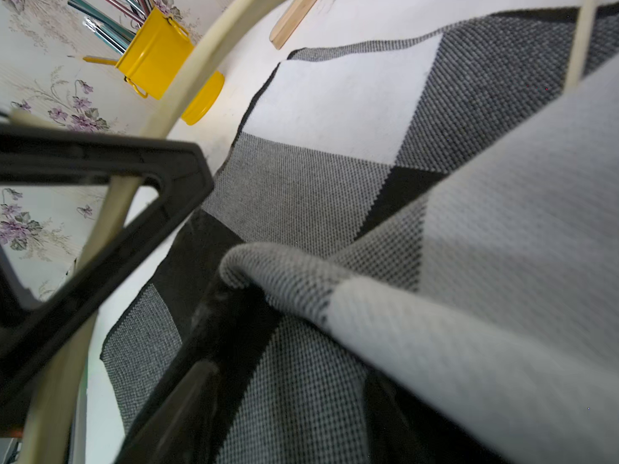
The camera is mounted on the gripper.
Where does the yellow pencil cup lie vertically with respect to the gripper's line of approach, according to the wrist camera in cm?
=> Up by 10.2 cm.
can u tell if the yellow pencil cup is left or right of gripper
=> Left.
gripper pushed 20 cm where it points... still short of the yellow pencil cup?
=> Yes.
